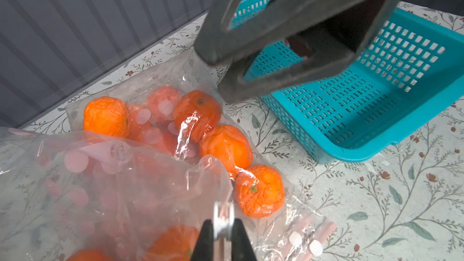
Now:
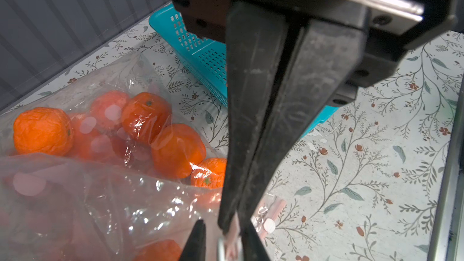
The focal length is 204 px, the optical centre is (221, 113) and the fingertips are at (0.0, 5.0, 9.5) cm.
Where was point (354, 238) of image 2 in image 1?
out of view
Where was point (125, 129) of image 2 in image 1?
[177, 125]
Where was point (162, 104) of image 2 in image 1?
[213, 104]
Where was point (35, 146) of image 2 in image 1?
[100, 132]
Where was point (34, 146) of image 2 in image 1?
[99, 132]
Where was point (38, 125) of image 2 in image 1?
[103, 113]
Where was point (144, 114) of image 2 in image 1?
[195, 113]
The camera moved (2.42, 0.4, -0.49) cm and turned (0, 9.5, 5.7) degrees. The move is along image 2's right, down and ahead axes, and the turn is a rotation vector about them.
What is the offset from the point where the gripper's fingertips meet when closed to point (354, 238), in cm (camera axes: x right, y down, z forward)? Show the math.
In image 1: out of view, so can't triangulate
Depth ≈ 26.3 cm
Right of the camera ≈ 17.1 cm
Down from the camera ≈ 15.1 cm
From the fingertips = (right, down, depth) − fingertips = (17.1, 15.1, 26.3) − (0.0, 5.0, 9.5) = (17.1, 10.1, 16.8) cm
Would closing now pinch that exact spot? no
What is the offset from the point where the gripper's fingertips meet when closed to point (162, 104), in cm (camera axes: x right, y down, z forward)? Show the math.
In image 1: (213, 104)
Lens distortion: small
Corrected for the turn = (213, 104) rotated by (0, -9.5, -5.7) degrees = (178, 106)
Parallax in x = 178 − 162 = 16 px
Pixels from centre = 178 − 221 = -43 px
Depth = (focal length × move right − pixels from centre × move ahead) ÷ parallax = (204 × 2.42 − (-43) × (-0.49)) ÷ 16 = (493.68 − 21.07) ÷ 16 = 472.61 ÷ 16 = 29.5 cm
Right of the camera = (x − centre x) × depth ÷ focal length = (162 − 221) × 29.5 ÷ 204 = -8.5 cm
Down from the camera = (y − centre y) × depth ÷ focal length = (104 − 113) × 29.5 ÷ 204 = -1.3 cm
From the fingertips = (right, down, depth) − fingertips = (-8.5, -1.3, 29.5) − (0.0, 5.0, 9.5) = (-8.5, -6.3, 20.0) cm
Would closing now pinch that exact spot? no
